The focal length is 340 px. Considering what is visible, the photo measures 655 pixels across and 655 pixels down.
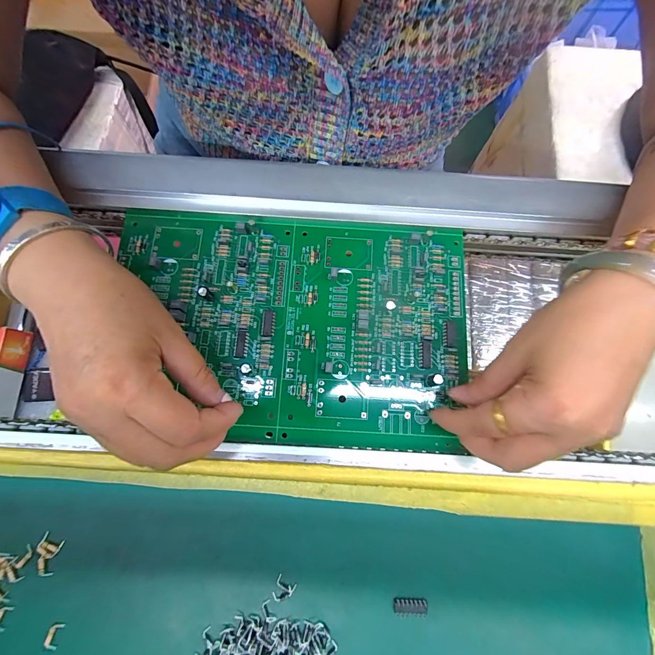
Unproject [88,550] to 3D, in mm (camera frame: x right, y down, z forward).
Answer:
(-140, 131, 197)

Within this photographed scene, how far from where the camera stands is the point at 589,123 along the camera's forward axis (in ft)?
1.82

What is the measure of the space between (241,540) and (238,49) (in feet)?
1.00

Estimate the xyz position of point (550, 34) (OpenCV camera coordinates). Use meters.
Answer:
(0.129, -0.170, 0.195)

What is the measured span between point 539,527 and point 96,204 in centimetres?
39.0

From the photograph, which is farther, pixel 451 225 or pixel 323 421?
pixel 451 225

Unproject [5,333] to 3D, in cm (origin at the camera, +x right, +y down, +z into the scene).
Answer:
(-27.9, 0.5, 29.1)

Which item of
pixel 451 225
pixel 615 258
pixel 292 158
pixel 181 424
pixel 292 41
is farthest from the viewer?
pixel 292 158

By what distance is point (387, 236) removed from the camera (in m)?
0.26

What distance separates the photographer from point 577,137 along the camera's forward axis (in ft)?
1.79

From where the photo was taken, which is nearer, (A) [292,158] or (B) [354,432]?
(B) [354,432]

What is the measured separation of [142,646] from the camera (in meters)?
0.19

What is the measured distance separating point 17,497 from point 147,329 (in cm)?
14.5

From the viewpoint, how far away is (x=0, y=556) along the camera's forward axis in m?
0.20

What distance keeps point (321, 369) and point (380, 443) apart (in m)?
0.07

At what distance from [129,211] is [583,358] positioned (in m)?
0.32

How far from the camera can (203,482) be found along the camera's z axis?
205mm

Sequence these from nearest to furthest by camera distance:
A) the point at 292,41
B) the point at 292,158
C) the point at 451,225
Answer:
the point at 292,41 < the point at 451,225 < the point at 292,158

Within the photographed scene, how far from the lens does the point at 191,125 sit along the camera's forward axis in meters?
0.38

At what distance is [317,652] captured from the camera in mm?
189

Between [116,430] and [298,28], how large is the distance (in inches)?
9.85

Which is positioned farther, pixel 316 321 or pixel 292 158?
pixel 292 158

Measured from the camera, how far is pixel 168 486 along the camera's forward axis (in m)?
0.21
